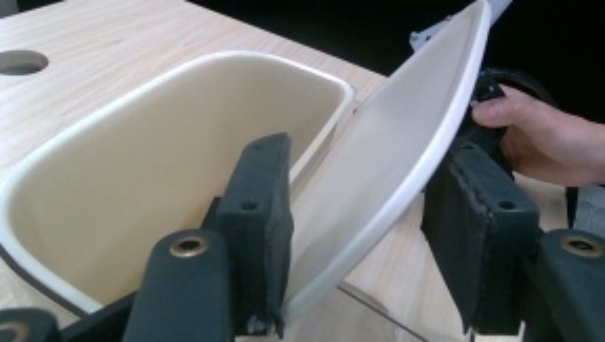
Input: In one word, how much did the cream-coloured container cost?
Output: Unknown
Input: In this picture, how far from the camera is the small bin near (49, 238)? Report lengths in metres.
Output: 0.150
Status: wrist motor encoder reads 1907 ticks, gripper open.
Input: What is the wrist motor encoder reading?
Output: 1907 ticks
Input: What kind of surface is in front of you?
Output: A light wood-grain tabletop.
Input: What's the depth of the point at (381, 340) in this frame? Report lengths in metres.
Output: 0.281
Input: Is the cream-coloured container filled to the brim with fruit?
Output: No, it isn't.
